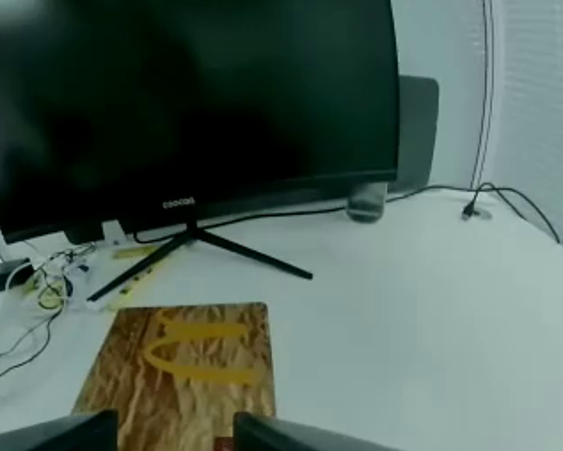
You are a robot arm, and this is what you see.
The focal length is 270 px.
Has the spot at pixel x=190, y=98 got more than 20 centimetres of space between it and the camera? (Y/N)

Y

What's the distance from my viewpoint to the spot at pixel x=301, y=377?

24.1 centimetres, roughly.

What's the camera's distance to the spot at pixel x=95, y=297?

Its depth is about 31.8 centimetres.

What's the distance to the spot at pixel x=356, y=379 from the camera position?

24.4 centimetres, roughly.

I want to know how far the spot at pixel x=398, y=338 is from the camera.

Looks like 29.3 centimetres.

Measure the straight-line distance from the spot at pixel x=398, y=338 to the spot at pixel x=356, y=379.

~7.8 centimetres

